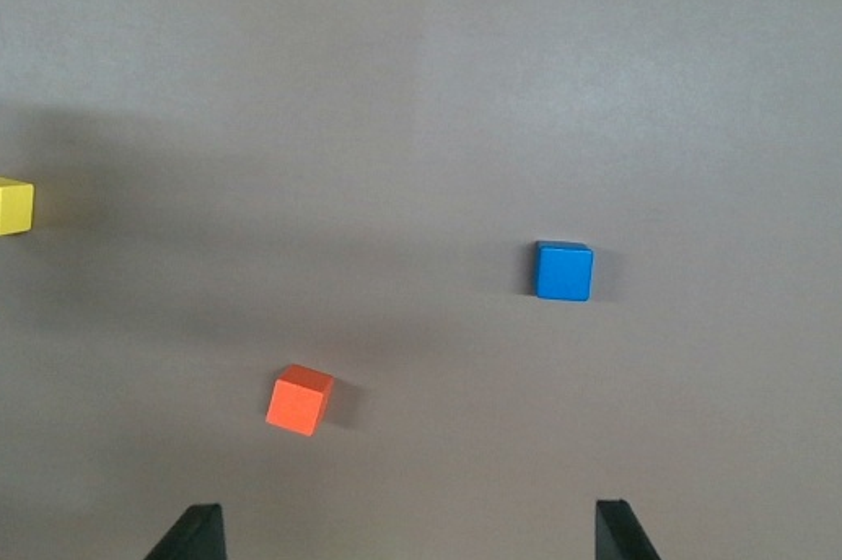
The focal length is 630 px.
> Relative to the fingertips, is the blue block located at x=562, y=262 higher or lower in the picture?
higher
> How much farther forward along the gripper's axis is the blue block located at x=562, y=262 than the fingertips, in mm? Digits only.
432
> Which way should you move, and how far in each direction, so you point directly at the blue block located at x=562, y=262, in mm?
118 to the right and 28 up
